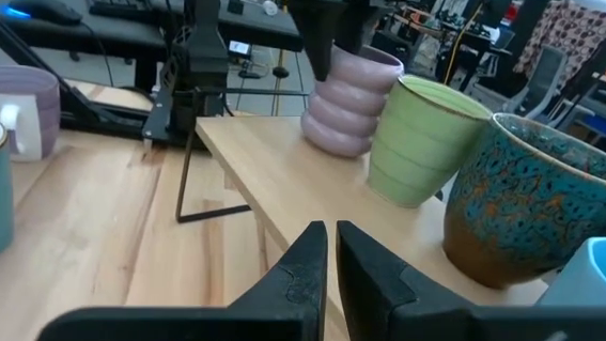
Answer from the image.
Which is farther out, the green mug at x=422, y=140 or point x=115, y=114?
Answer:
Point x=115, y=114.
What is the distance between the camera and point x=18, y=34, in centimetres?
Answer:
Roughly 68.1 centimetres.
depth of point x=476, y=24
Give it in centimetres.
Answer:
Roughly 376.4 centimetres.
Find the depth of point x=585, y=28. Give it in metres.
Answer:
Roughly 3.806 metres.
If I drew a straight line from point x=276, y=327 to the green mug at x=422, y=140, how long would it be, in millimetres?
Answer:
Roughly 269 millimetres.
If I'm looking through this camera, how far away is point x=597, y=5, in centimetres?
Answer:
Roughly 369.7 centimetres.
